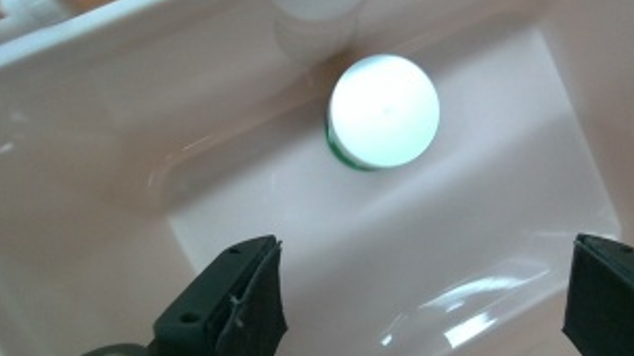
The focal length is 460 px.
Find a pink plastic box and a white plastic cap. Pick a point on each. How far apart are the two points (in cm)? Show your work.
Pink plastic box: pixel (589, 112), depth: about 22.8 cm
White plastic cap: pixel (383, 112), depth: about 16.4 cm
Difference in the image plane: about 10.5 cm
Depth difference = 22.8 - 16.4 = 6.4 cm
Straight-line distance = sqrt(difference in the image plane^2 + depth difference^2) = sqrt(10.5^2 + 6.4^2) = 12.3 cm
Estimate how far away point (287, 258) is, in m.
0.218
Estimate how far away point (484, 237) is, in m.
0.233
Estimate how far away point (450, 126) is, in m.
0.225
